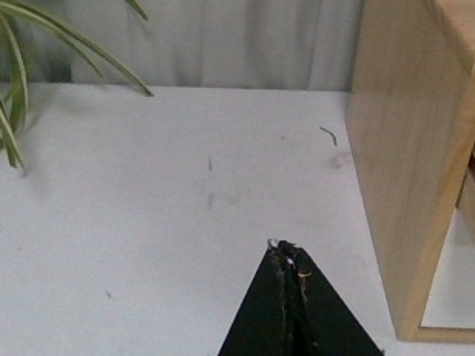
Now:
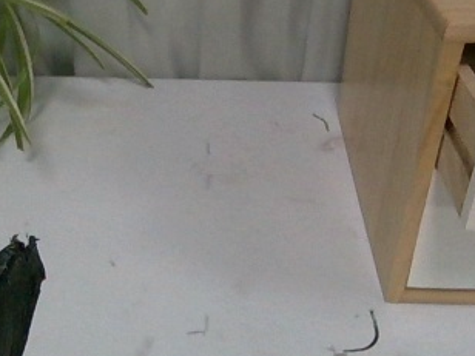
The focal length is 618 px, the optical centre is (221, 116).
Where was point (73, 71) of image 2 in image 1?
[70, 78]
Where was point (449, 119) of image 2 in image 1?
[473, 158]
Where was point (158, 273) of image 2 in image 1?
[156, 305]
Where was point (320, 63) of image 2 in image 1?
[327, 72]
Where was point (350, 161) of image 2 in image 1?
[359, 179]
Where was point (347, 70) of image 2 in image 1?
[357, 80]
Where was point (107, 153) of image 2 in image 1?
[104, 169]
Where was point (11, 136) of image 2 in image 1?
[3, 151]
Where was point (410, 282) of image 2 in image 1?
[425, 322]
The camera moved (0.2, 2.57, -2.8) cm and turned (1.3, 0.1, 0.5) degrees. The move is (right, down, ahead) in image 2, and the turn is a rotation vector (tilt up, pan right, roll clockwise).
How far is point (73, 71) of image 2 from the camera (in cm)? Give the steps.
In image 1: (70, 78)
Lens distortion: small
With the camera's turn undone = (70, 78) rotated by (-1.3, -0.1, -0.5) degrees = (69, 93)
Shift in y = 93 − 71 = 22 px
Pixels from centre = 93 − 116 = -23 px
Depth = (focal length × move down − pixels from centre × move ahead) / shift = (618 × 2.57 − (-23) × (-2.8)) / 22 = (1588.26 − 64.4) / 22 = 1523.86 / 22 = 69.3 cm
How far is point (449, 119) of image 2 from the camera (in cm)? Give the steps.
In image 1: (473, 158)
Lens distortion: small
With the camera's turn undone = (473, 158) rotated by (-1.3, -0.1, -0.5) degrees = (473, 170)
Shift in y = 170 − 119 = 51 px
Pixels from centre = 170 − 116 = 54 px
Depth = (focal length × move down − pixels from centre × move ahead) / shift = (618 × 2.57 − 54 × (-2.8)) / 51 = (1588.26 − (-151.2)) / 51 = 1739.46 / 51 = 34.1 cm
